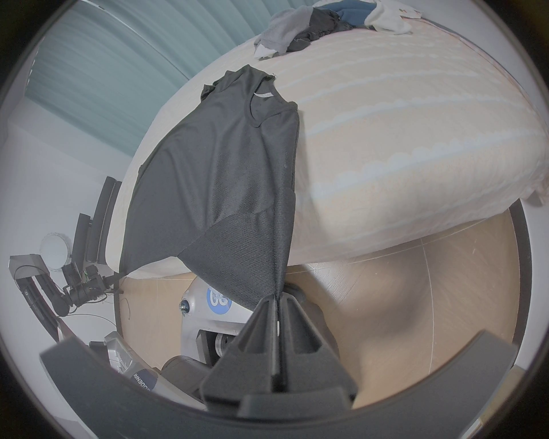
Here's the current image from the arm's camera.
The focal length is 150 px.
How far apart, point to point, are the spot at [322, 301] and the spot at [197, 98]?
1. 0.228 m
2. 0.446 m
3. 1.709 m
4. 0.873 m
4
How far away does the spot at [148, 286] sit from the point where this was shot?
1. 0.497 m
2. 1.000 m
2
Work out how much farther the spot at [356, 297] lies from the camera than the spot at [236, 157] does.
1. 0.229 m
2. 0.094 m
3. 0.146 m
1
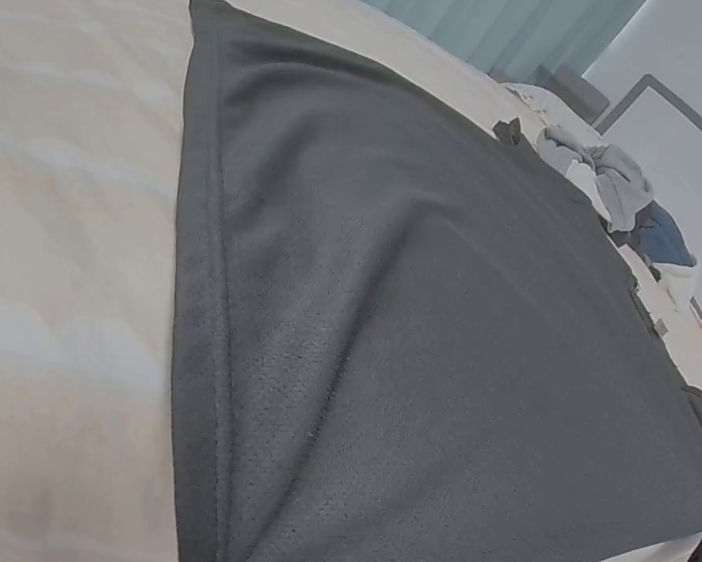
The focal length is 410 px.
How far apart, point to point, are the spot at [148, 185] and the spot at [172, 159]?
0.023 m
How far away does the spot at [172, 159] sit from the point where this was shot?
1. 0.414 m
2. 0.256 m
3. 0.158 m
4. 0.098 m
3
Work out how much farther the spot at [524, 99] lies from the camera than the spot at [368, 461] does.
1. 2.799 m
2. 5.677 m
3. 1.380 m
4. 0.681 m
3
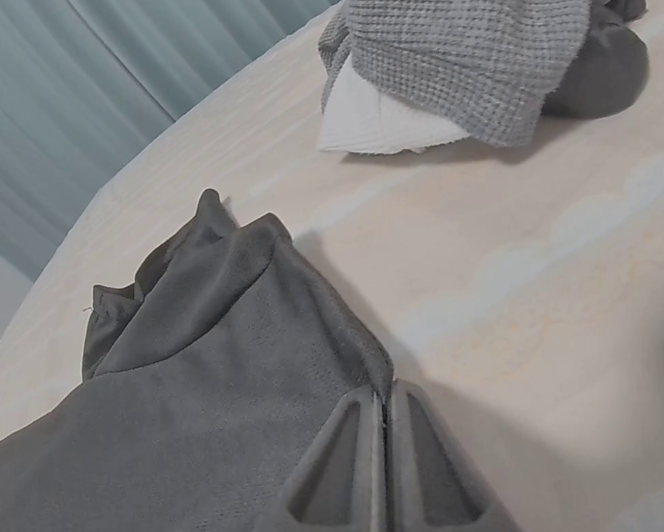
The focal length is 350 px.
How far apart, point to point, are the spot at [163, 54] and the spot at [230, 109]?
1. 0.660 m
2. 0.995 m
2
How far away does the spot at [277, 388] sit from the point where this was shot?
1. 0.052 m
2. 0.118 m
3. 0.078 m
2
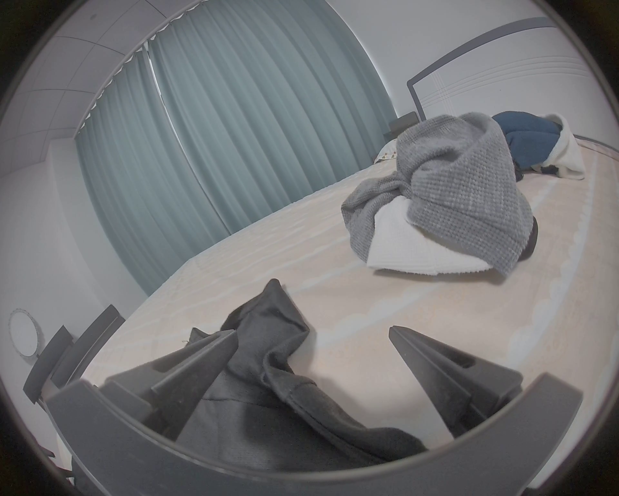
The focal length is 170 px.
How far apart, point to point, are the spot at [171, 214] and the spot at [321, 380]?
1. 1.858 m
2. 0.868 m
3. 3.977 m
1
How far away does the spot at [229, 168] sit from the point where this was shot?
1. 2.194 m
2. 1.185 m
2
